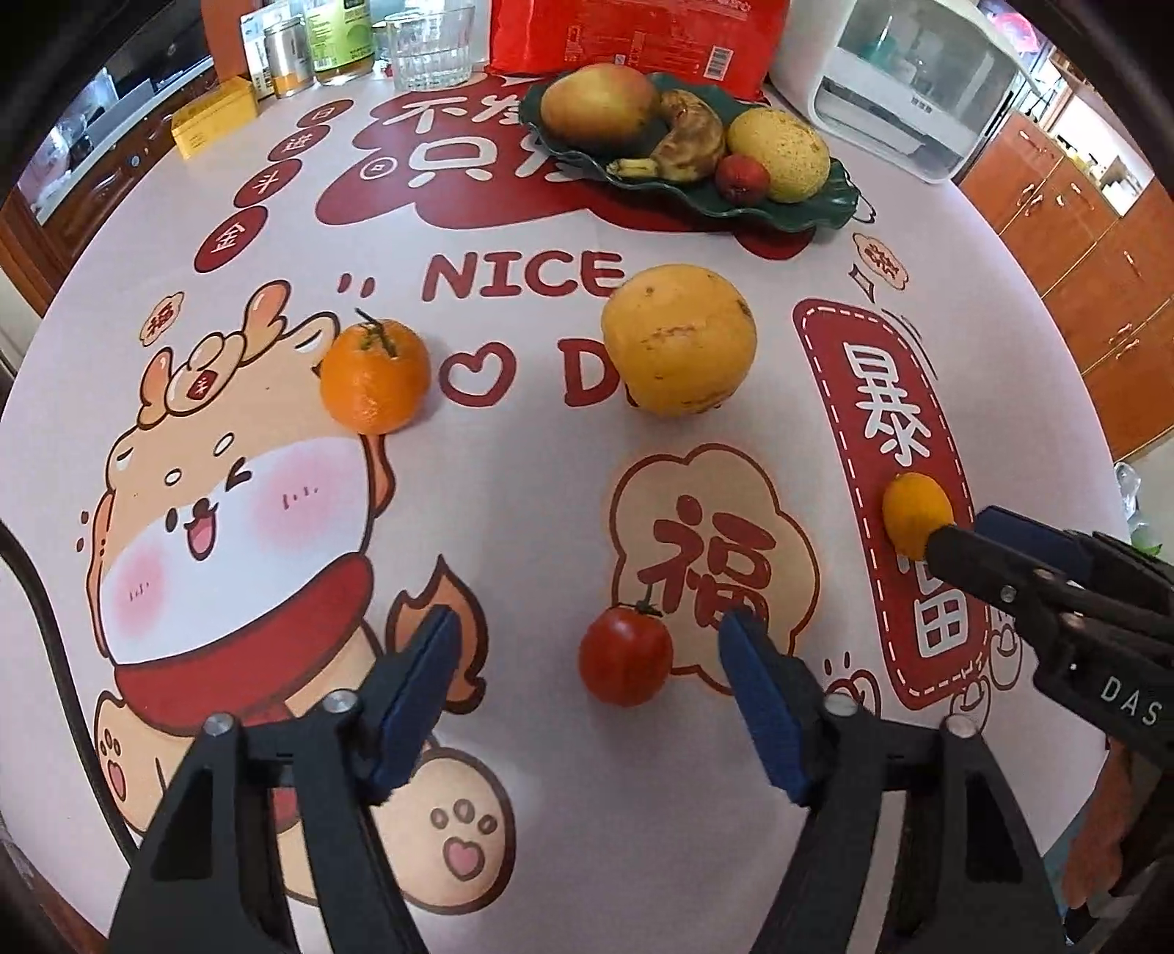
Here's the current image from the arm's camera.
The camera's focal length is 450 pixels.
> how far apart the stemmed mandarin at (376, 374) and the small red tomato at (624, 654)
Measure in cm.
About 11.0cm.
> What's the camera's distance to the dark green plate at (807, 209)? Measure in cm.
I'd say 21.8cm.
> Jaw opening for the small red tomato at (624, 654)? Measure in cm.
Approximately 2.8cm.
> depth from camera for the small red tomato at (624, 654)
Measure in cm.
Looks like 11.7cm.
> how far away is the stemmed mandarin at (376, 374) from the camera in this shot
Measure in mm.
Depth: 125mm.
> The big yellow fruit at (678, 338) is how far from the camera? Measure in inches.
Maybe 4.9in.
